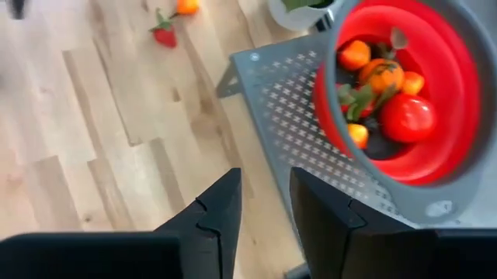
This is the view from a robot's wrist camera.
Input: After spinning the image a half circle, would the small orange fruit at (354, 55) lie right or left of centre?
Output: left
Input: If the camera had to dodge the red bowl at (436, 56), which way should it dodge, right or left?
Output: left
